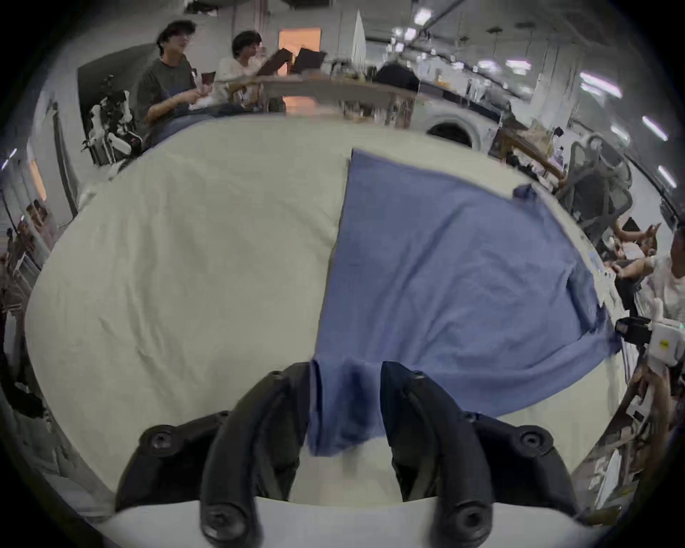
[request] Which is further into the scene, the point at column 225, row 279 or the point at column 215, row 410?
[reply] The point at column 225, row 279
[request] The point at column 421, row 224 closer than the point at column 263, row 336?
[reply] No
[request] How far from the camera would you say the point at column 493, row 125 is?
[reply] 81.7 cm
[request] The point at column 216, row 325 — depth?
[reply] 14.7 cm
[request] Let me know the depth of the point at column 167, row 323.
[reply] 13.8 cm
[request] I'm wondering how far the point at column 493, row 125 is from the point at column 421, row 224.
[reply] 135.0 cm
